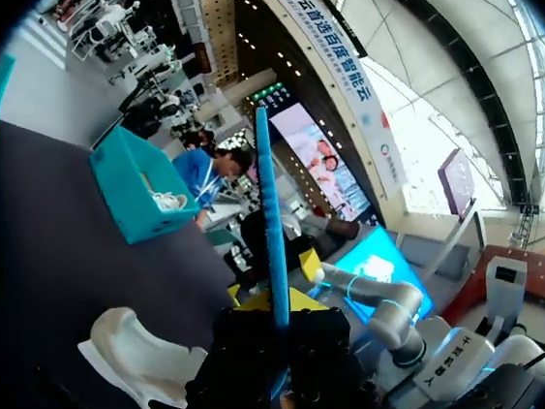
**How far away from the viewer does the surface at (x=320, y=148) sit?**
6771 mm

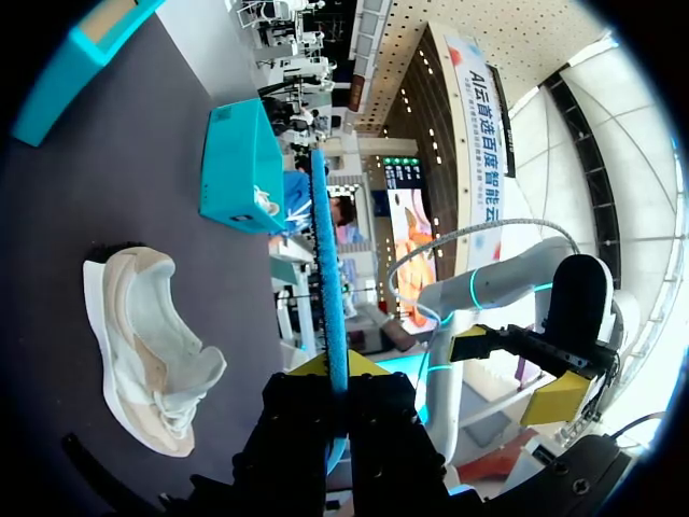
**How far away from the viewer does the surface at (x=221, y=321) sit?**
498 mm

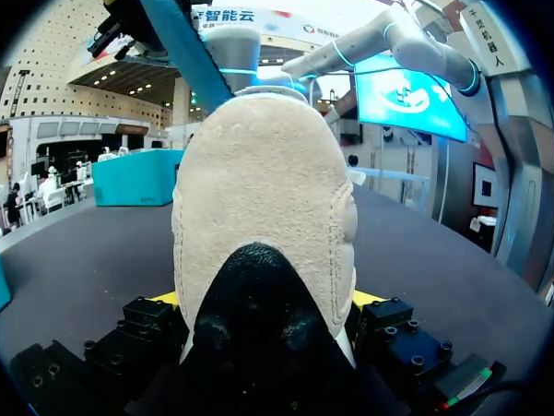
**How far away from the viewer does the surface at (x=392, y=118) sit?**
1201 mm

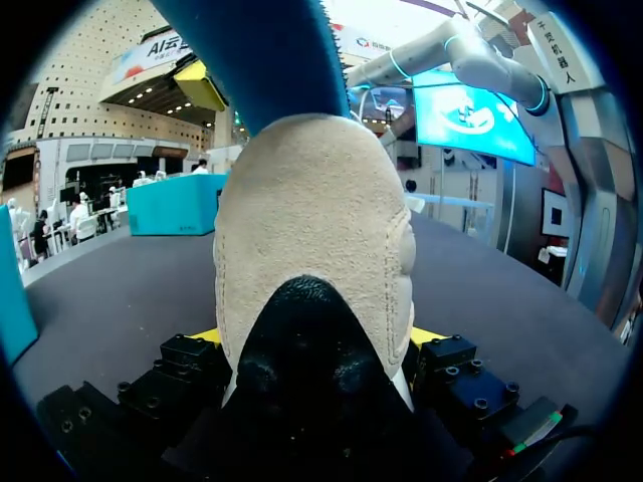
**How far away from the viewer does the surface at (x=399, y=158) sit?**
5427 mm

